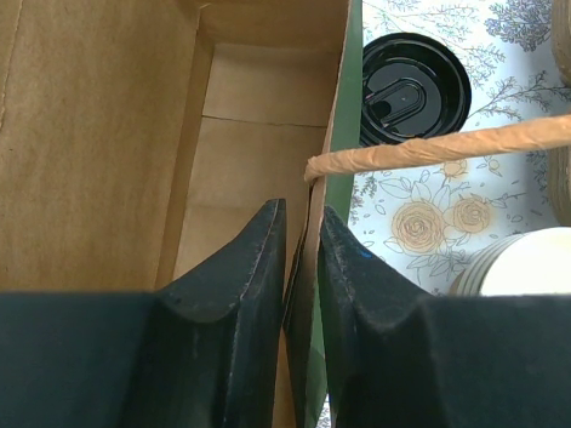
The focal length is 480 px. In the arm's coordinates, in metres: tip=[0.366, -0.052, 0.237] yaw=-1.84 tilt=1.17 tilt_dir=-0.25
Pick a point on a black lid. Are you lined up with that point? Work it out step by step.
Black lid: pixel (415, 80)
Spot straight below the gripper: (317, 264)
Gap right in the image: about 0.073 m
Gap up in the image: about 0.132 m
Image right, in the arm's axes = (cos(yaw), sin(yaw)) = (cos(-1.84), sin(-1.84)) = (-0.266, -0.964)
Image up, in the arm's axes = (-sin(yaw), cos(yaw)) = (0.964, -0.266)
Move = gap right * image right + gap up * image up = 0.073 * (-0.266, -0.964) + 0.132 * (0.964, -0.266) = (0.108, -0.105) m
Goal = tip + move = (0.366, -0.052) + (0.108, -0.105) = (0.474, -0.157) m
Distance to move = sqrt(0.108^2 + (-0.105)^2) = 0.151 m
Lined up (within 0.02 m)? 0.151 >= 0.02, so no
